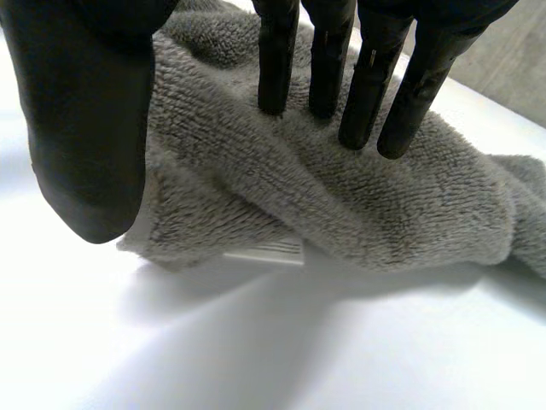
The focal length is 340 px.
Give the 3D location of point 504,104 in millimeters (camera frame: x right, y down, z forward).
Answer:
(453, -188, 642)

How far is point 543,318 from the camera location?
205 mm

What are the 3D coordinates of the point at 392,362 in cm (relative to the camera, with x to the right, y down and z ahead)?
(5.9, 7.7, 16.0)

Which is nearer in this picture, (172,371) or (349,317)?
(172,371)

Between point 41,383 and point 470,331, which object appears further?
point 470,331

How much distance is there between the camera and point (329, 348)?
0.517 ft

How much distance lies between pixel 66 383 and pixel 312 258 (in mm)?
125

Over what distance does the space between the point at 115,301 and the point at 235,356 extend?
5.8cm

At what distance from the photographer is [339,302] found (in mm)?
175

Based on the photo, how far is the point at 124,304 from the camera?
0.487 feet

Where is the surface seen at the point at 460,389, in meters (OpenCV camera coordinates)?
(0.091, 0.090, 0.159)

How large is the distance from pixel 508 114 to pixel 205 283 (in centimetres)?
67.8

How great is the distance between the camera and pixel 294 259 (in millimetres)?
185

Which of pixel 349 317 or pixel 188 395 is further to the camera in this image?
pixel 349 317

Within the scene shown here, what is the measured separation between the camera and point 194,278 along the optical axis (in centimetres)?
16.4

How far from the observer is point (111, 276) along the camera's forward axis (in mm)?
155

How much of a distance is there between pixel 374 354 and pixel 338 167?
0.299 ft

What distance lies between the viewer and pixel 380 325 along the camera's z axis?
0.172 meters

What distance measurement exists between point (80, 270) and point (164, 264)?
37 mm

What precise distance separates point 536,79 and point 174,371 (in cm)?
75.3

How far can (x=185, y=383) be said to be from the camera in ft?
0.438
